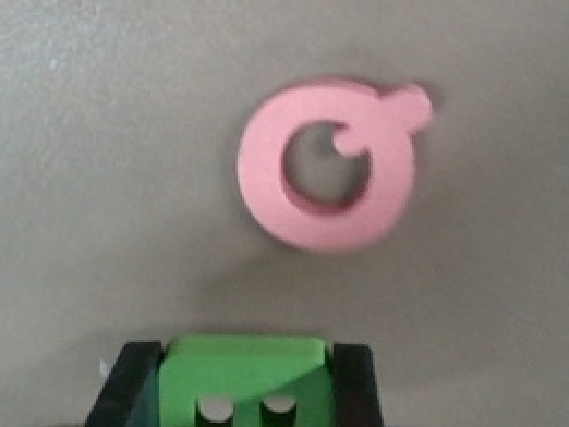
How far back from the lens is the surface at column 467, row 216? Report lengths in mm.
168 millimetres
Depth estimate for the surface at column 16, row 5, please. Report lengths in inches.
6.3 inches
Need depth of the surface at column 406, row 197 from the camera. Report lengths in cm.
16.7 centimetres
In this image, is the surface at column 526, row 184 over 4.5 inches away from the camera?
yes
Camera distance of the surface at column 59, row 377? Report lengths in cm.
18.5 centimetres
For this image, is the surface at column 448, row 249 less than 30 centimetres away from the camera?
yes
